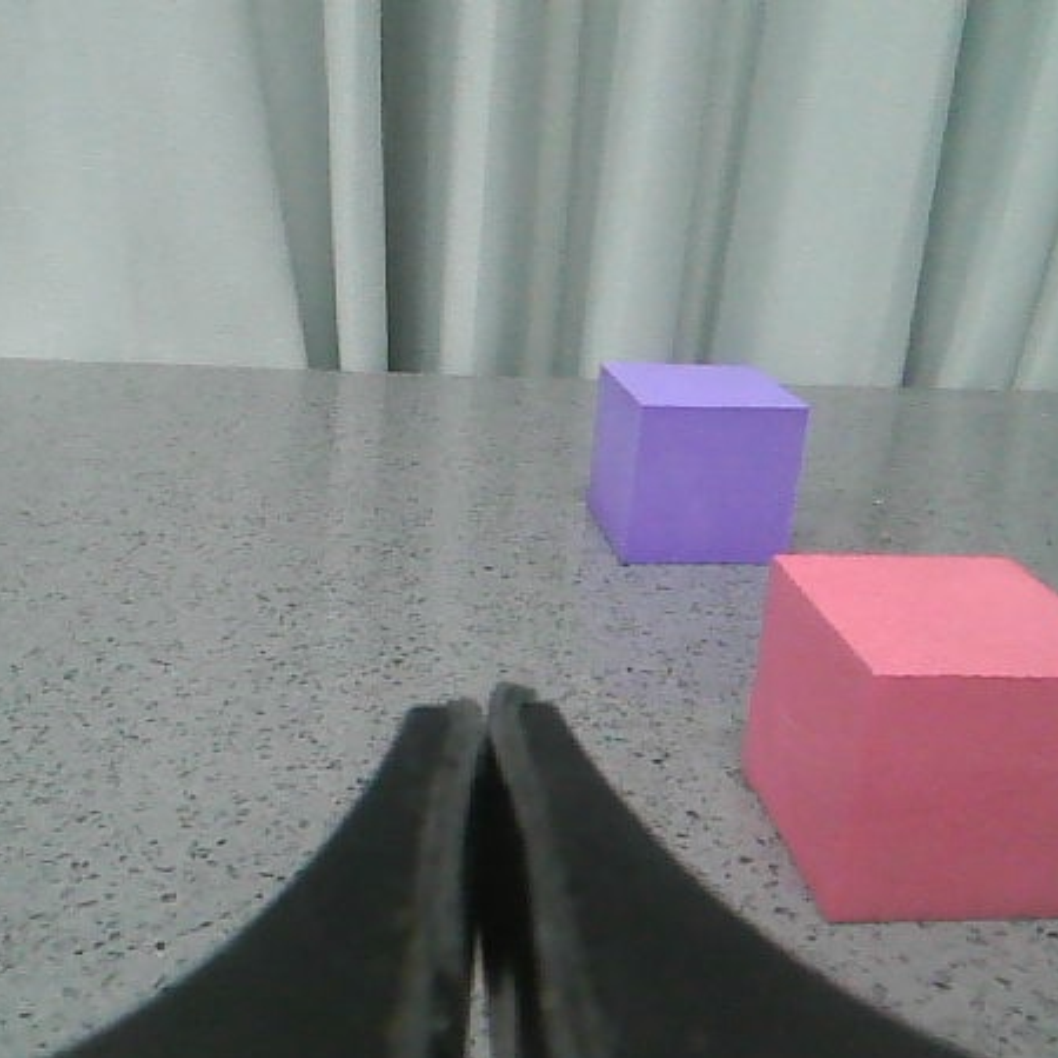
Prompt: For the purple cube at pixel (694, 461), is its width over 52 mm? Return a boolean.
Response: true

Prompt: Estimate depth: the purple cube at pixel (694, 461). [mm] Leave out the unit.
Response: 401

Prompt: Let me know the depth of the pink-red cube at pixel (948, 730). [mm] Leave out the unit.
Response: 227

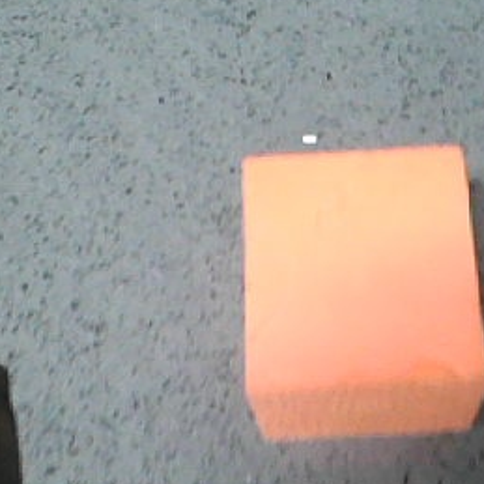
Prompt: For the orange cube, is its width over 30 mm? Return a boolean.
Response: true

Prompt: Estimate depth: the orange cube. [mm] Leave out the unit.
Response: 229

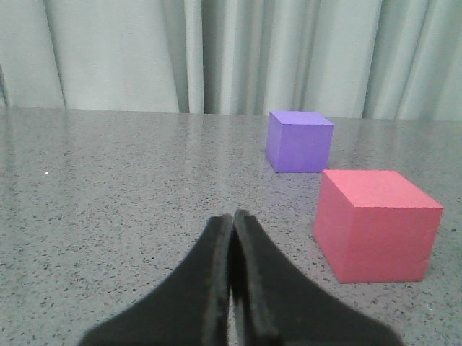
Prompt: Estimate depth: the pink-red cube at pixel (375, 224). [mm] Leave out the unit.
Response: 226

